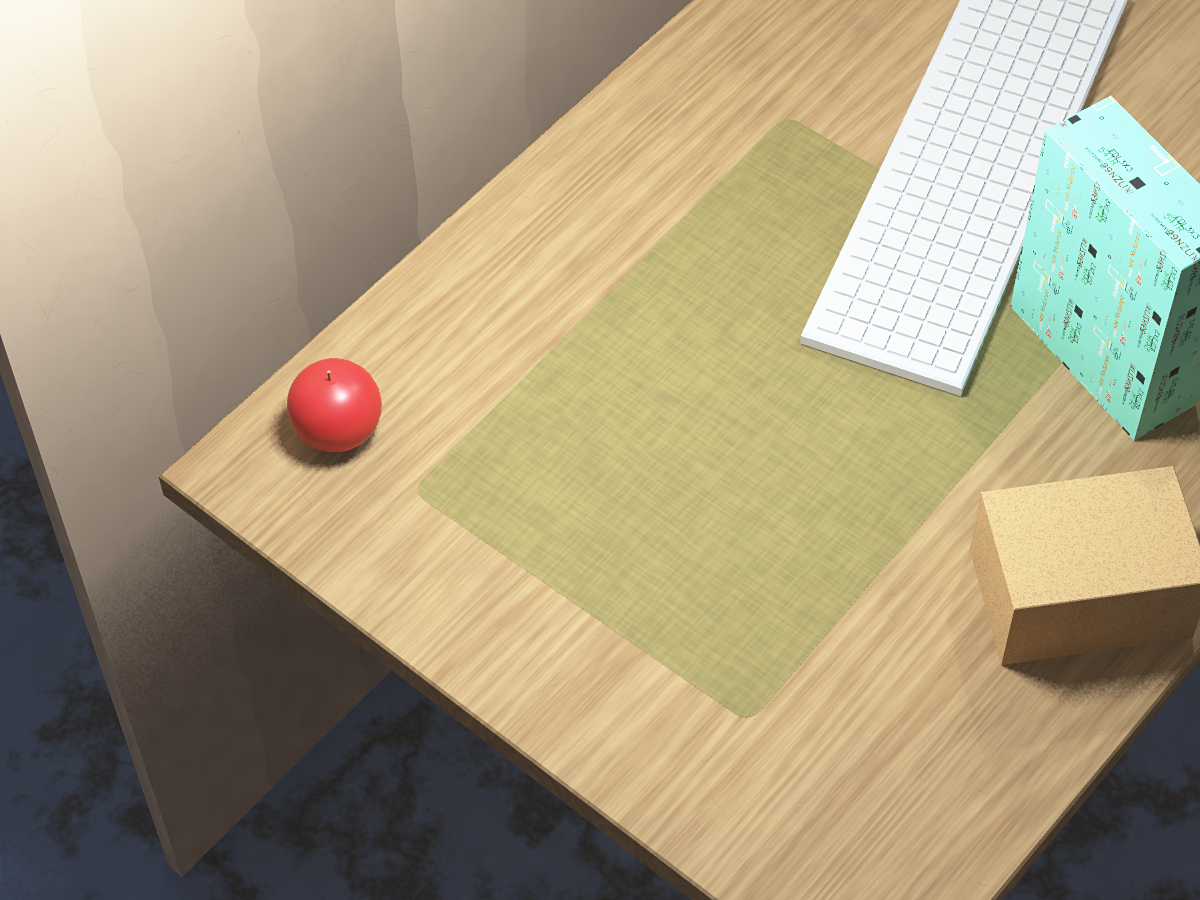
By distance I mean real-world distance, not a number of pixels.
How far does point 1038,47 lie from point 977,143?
119mm

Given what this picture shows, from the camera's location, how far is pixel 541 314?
205.7 cm

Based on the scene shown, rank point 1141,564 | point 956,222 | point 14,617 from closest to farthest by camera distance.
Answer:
point 1141,564, point 956,222, point 14,617

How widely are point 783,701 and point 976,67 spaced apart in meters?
0.61

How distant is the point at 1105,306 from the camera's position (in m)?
1.93

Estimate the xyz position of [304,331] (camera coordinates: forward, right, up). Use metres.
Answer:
(2.335, -0.261, 0.105)

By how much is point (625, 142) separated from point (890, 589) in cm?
46.6

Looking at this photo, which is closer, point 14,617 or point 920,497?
point 920,497

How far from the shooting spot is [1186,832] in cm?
278.0

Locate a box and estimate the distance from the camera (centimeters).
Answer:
(1087, 565), 183.1 centimeters

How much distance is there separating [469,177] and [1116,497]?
0.79 m

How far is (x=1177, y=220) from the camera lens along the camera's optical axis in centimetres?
183.4

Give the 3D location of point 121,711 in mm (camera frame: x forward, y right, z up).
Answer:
(2477, -449, -245)

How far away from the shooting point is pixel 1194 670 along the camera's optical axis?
9.478 ft

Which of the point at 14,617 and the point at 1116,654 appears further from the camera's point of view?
the point at 14,617

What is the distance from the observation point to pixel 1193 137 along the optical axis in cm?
215.0

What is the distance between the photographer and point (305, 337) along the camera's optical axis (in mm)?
2342

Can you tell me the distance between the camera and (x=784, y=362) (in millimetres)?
2028
